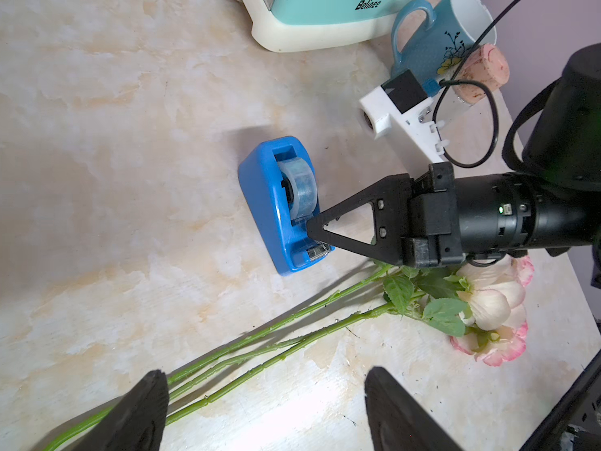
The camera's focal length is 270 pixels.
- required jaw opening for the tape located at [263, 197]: 6.6 centimeters
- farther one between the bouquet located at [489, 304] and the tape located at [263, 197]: The bouquet
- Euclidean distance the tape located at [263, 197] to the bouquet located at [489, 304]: 27.3 centimeters
